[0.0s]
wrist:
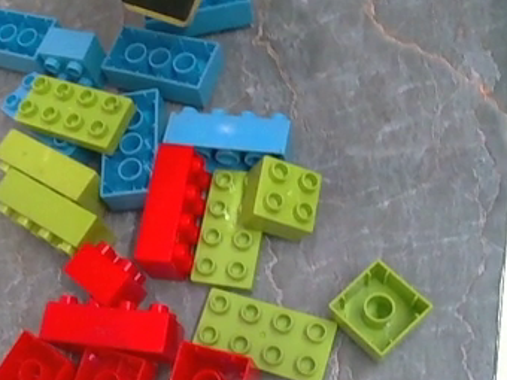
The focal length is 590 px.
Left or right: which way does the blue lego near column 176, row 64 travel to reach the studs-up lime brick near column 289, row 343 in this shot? Right
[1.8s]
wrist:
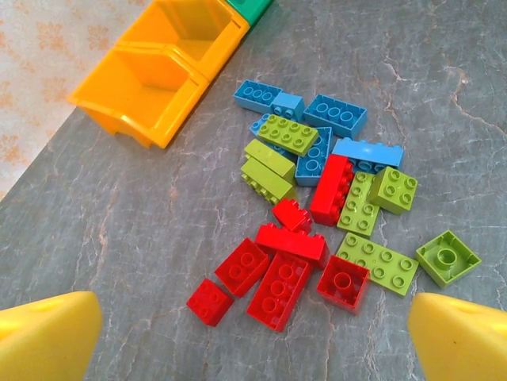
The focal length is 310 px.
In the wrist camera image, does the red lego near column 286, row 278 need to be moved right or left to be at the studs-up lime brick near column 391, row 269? Right
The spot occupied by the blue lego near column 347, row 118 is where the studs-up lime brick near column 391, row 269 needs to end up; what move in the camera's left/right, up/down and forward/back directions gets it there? Left: 1.0 cm, up: 14.7 cm, forward: 8.7 cm
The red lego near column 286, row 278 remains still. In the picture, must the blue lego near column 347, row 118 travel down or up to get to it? Down
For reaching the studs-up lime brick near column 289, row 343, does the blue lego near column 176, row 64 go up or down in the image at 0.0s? Down
